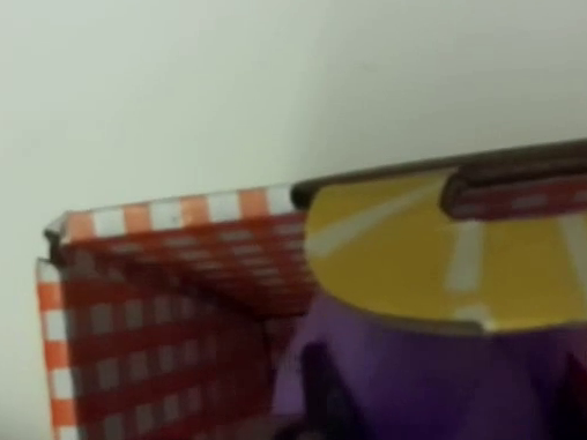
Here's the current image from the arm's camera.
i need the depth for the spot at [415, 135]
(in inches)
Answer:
~9.8 in
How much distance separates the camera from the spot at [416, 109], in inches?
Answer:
~9.8 in
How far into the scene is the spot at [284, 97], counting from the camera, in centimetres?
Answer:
~25.4 cm
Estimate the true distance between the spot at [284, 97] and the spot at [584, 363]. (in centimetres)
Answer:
~12.8 cm
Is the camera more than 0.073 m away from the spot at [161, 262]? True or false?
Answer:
true
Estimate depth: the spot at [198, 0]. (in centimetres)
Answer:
~25.8 cm
